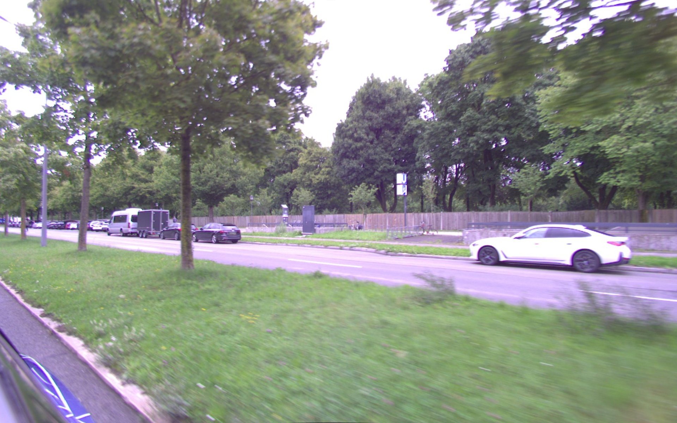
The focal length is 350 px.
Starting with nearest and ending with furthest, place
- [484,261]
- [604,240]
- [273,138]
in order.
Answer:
[273,138], [604,240], [484,261]

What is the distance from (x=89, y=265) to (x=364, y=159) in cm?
3430

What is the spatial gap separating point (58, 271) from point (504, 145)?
38.4 m

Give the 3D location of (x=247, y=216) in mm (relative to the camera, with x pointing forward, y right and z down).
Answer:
(54868, -13406, 1025)

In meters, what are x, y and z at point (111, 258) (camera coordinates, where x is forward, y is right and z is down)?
(10.96, -6.92, 1.47)

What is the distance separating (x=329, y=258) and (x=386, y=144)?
99.8 ft

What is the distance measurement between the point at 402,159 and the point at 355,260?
114ft

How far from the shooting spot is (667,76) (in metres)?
2.76

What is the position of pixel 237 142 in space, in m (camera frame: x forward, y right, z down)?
(7.75, -2.10, -1.45)

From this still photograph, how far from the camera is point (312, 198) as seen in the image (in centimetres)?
4282

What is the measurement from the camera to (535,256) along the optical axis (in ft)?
37.9

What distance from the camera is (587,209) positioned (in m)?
27.3

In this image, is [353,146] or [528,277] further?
[353,146]

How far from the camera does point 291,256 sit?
14.5 metres

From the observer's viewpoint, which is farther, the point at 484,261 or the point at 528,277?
the point at 484,261

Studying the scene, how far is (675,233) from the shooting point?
13.4 meters

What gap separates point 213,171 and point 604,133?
110 feet

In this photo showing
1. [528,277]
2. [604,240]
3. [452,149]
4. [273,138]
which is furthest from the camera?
[452,149]

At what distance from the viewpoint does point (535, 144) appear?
29797mm

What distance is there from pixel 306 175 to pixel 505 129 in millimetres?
25353

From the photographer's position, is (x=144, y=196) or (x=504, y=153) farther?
(x=144, y=196)

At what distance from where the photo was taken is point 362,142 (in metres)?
40.8

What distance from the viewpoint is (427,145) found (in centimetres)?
3708
